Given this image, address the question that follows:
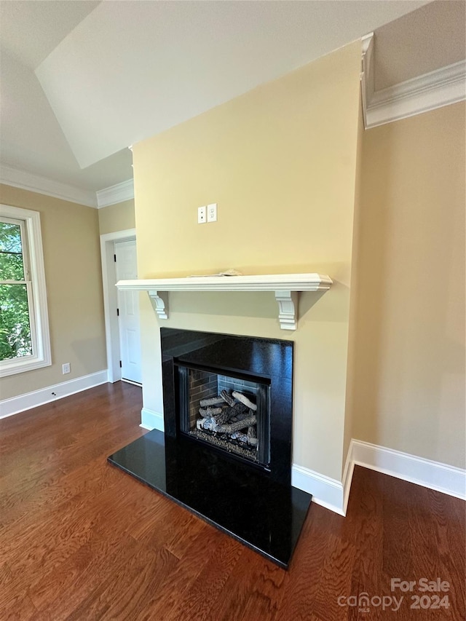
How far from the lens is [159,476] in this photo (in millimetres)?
1692

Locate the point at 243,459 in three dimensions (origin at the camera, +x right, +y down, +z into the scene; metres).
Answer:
(0.08, 1.06, 1.81)

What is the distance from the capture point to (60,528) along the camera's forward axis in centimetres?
138

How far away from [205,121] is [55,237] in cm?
226

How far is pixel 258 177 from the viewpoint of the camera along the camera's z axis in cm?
154

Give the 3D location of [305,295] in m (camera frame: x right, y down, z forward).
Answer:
(0.41, -0.09, 1.45)

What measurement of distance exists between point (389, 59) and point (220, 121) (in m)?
0.96

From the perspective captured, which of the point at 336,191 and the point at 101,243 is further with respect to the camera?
the point at 101,243

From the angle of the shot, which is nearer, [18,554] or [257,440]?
[18,554]

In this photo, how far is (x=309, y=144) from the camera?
4.51 ft

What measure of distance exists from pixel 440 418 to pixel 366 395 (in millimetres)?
418

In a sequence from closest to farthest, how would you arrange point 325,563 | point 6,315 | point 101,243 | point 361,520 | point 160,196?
point 325,563 < point 361,520 < point 160,196 < point 6,315 < point 101,243

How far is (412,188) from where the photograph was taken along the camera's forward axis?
1.57 metres

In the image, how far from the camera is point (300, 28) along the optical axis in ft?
4.06

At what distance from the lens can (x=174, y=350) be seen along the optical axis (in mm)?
2025

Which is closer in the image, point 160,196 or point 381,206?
point 381,206

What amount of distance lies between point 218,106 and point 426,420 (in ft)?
7.96

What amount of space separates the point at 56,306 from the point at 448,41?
3783 millimetres

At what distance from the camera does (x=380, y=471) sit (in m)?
1.79

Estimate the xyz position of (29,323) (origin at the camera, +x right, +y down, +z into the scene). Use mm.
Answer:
(-2259, 145, 2820)

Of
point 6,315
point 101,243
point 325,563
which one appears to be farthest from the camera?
point 101,243

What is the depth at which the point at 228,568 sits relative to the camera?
1.17 meters

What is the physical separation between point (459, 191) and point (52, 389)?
4039 millimetres
